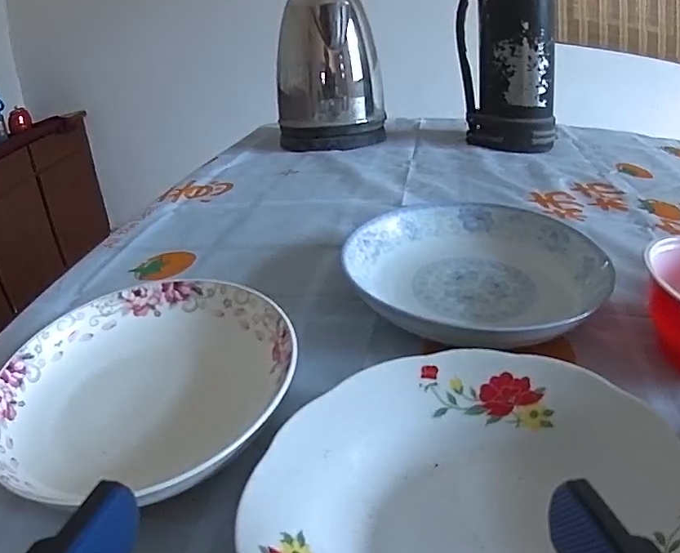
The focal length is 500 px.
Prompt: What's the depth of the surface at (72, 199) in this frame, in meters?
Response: 2.212 meters

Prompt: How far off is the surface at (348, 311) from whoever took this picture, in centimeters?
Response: 31.9 centimeters

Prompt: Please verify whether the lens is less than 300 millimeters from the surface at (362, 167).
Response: no

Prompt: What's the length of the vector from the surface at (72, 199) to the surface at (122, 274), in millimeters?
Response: 2180 millimeters

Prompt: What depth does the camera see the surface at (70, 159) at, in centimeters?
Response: 217.7 centimeters

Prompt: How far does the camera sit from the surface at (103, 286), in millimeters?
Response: 379 millimeters

